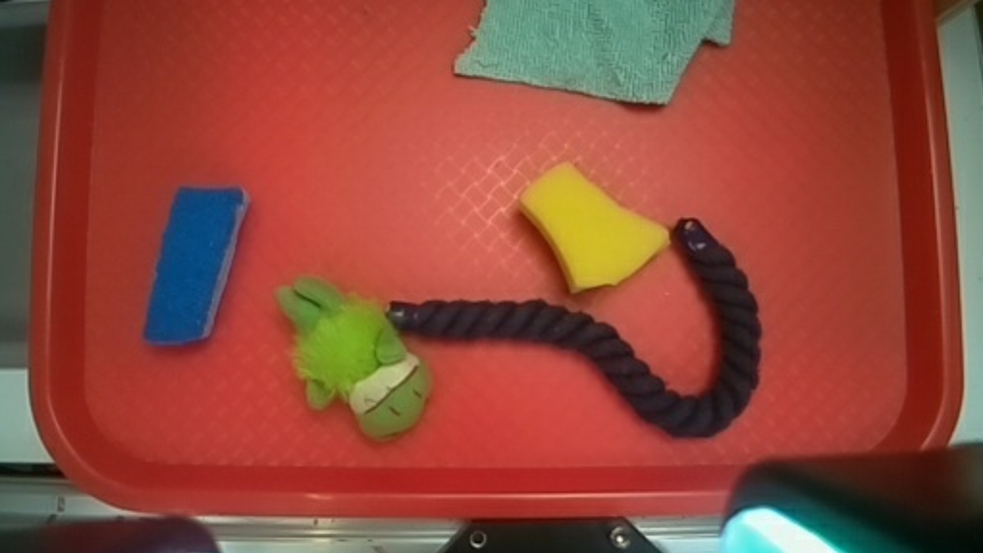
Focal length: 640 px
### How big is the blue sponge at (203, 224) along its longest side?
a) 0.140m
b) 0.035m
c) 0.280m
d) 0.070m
d

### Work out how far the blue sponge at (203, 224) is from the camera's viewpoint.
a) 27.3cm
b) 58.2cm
a

